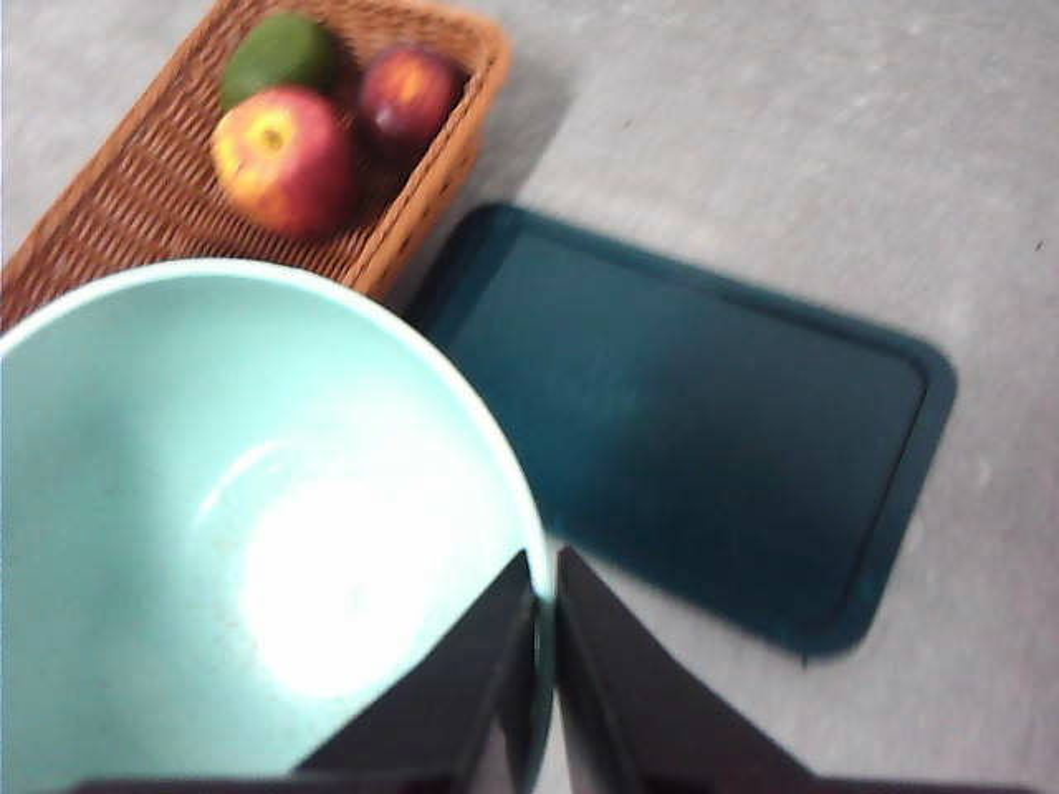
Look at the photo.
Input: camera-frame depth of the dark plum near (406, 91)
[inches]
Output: The depth is 15.2 inches.
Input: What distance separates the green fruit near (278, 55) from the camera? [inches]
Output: About 16.2 inches from the camera.
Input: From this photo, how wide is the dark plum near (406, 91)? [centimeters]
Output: Approximately 4.9 centimeters.
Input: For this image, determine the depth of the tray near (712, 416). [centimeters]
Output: Roughly 36.3 centimeters from the viewpoint.
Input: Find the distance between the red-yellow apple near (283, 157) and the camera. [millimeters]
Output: It's roughly 376 millimeters from the lens.
